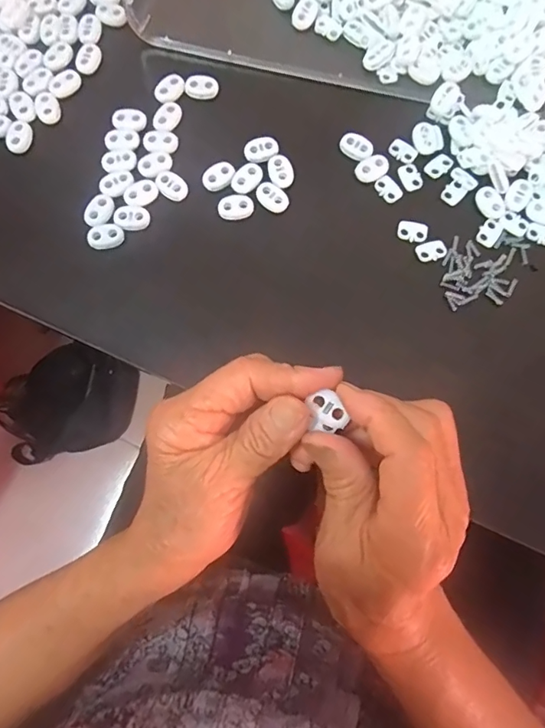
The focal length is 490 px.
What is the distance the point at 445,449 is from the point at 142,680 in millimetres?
229

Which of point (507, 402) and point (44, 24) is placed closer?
point (507, 402)

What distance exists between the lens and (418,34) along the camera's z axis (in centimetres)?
33.2

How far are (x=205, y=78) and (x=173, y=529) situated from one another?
289 millimetres

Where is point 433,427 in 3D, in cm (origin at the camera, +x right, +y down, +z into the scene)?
(7.0, 2.7, 21.1)

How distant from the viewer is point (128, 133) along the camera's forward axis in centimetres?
32.2

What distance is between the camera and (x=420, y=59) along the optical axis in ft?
1.07

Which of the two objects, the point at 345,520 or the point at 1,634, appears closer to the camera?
the point at 345,520

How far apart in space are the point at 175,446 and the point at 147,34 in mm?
297

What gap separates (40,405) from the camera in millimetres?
1010

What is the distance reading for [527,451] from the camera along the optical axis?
0.950 ft

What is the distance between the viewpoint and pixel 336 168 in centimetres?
31.9

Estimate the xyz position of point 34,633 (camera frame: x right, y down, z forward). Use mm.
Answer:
(-124, 140, 253)

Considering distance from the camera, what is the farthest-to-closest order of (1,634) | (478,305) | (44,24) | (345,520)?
(44,24) → (478,305) → (1,634) → (345,520)

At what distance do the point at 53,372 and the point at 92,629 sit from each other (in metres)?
0.86

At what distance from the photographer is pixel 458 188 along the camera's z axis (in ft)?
1.05

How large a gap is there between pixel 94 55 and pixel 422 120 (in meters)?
0.23

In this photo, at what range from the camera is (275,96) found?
333 mm

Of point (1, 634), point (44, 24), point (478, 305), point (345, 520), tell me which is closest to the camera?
point (345, 520)

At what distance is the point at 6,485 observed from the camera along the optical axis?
102.1 cm

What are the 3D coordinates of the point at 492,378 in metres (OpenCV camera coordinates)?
(0.135, 0.009, 0.297)

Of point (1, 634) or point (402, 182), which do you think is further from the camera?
point (402, 182)

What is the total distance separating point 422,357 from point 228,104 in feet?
0.70
